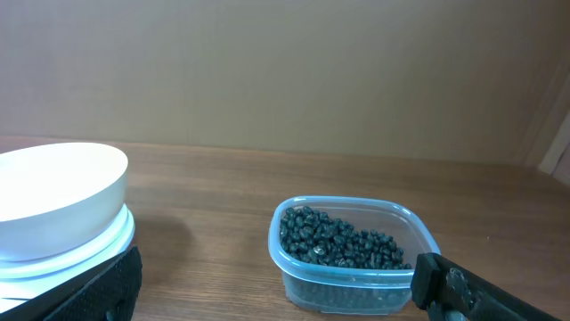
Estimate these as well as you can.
Q1. How far laterally do the gripper fingers have to travel to be aligned with the white bowl at (62, 178)?
A1. Roughly 284 millimetres left for the white bowl at (62, 178).

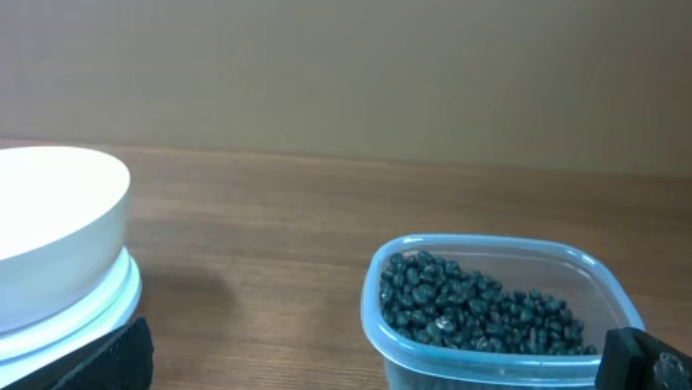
Q2. How far laterally do the gripper fingers have to travel to be aligned with the white bowl at (22, 205)?
A2. Roughly 284 millimetres left for the white bowl at (22, 205).

